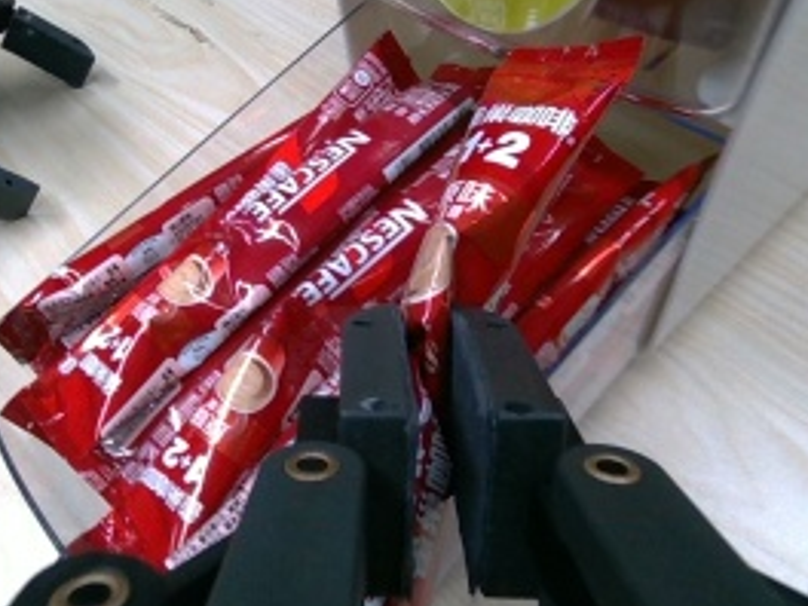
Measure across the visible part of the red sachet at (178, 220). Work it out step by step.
True span ~ 14.0 cm
Edges: (9, 351), (399, 50)
Apparent span = sqrt((399 - 9)**2 + (351 - 50)**2) = 493 px
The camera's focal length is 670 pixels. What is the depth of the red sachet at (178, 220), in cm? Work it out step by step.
Distance = focal length * true span / apparent span = 670 * 14.0 / 493 = 19.0 cm
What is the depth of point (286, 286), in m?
0.17
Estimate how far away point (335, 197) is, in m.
0.17
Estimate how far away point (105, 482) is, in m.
0.16
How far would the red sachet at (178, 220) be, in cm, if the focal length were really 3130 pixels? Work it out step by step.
Distance = focal length * true span / apparent span = 3130 * 14.0 / 493 = 88.9 cm
